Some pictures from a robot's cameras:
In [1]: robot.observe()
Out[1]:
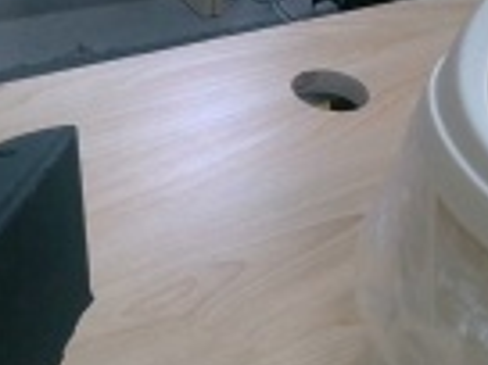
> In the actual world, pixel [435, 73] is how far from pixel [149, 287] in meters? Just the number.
0.165
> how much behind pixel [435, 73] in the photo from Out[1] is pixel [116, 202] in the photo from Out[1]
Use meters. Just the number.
0.147
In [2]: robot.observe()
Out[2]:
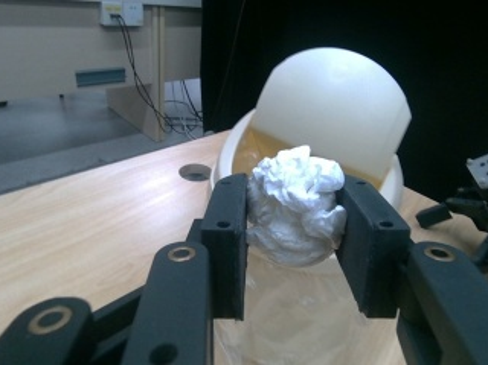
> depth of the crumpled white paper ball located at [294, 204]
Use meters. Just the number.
0.090
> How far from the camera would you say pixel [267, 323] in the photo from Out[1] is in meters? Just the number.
0.332
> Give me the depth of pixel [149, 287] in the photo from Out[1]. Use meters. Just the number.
0.341
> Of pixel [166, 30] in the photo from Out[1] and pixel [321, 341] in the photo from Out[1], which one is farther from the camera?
pixel [166, 30] in the photo from Out[1]
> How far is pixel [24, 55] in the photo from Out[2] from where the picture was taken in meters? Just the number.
1.198
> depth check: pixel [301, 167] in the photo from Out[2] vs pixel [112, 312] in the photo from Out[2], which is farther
pixel [301, 167] in the photo from Out[2]
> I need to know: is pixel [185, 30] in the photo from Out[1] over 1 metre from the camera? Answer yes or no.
yes
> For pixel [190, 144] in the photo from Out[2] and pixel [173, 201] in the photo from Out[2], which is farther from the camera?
pixel [190, 144] in the photo from Out[2]
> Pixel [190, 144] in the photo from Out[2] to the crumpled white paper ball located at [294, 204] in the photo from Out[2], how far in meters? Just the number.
0.484
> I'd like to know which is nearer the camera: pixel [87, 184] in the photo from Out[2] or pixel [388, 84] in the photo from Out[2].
pixel [388, 84] in the photo from Out[2]
